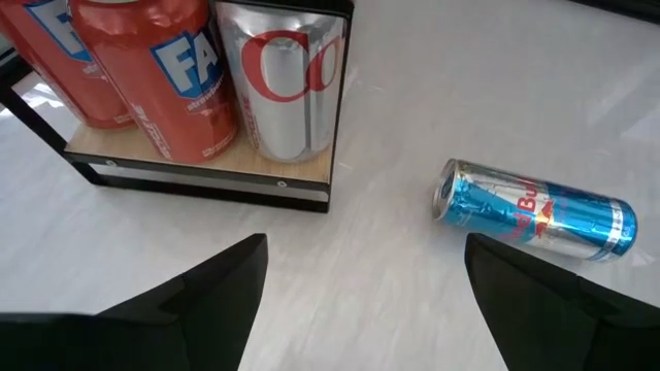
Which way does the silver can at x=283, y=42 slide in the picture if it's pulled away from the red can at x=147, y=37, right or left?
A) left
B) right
B) right
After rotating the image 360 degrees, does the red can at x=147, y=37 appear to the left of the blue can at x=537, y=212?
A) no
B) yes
B) yes
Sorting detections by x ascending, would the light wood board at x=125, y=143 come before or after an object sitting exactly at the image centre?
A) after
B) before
B) before
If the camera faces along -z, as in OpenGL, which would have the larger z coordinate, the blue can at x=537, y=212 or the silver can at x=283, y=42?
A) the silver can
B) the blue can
A) the silver can
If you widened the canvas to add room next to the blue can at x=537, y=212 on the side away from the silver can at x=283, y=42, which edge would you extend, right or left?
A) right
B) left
A) right
